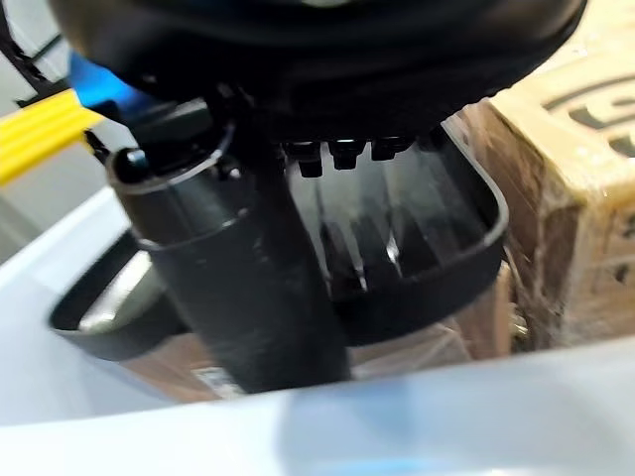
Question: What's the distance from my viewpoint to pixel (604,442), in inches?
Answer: 1.9 in

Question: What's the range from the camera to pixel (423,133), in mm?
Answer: 69 mm

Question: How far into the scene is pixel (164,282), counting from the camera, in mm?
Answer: 62 mm

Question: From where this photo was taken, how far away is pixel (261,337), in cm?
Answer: 6.8 cm

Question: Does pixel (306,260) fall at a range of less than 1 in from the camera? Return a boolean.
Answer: false

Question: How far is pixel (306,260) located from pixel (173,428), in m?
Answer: 0.051 m

